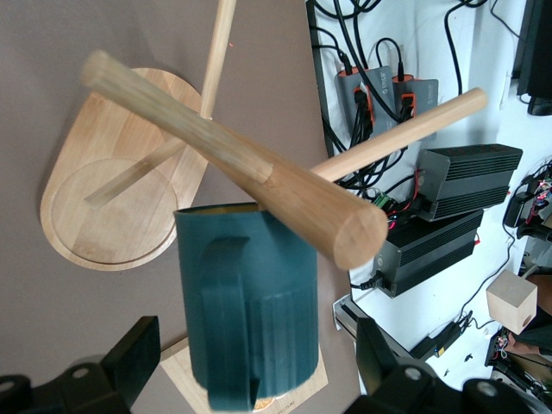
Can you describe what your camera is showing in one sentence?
A teal mug with wooden rods near it is in front of a wooden board on a brownish-grey surface, with black electronic boxes and cables off to the right and black gripper parts at the bottom.
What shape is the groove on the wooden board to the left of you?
The groove is circular.
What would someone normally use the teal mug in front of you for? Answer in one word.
Drinking
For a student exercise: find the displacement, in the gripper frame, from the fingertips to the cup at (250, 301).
left: 3 mm, up: 22 mm, back: 9 mm
